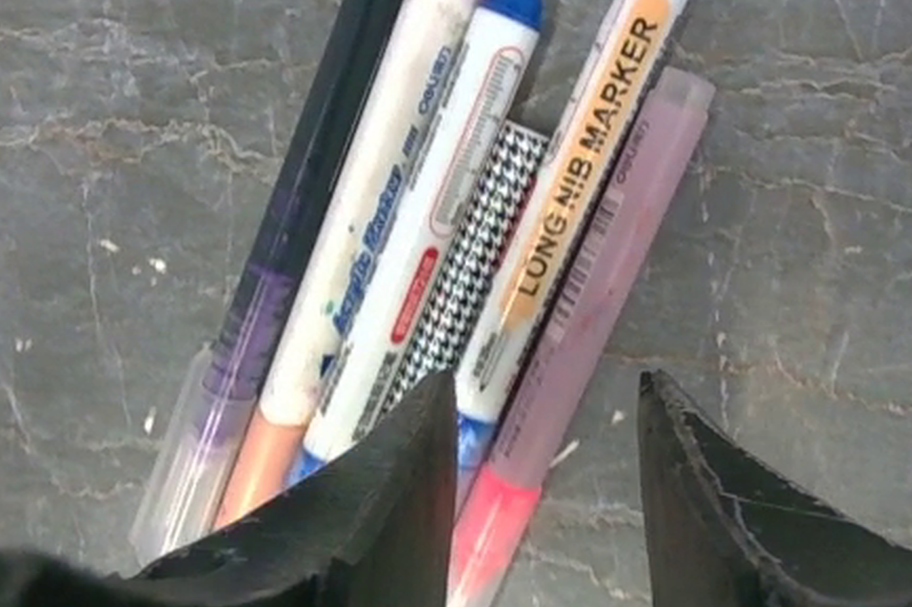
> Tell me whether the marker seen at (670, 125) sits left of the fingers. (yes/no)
no
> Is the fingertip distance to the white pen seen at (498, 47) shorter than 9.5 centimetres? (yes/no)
yes
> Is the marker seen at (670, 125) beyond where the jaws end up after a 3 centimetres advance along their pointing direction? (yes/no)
yes
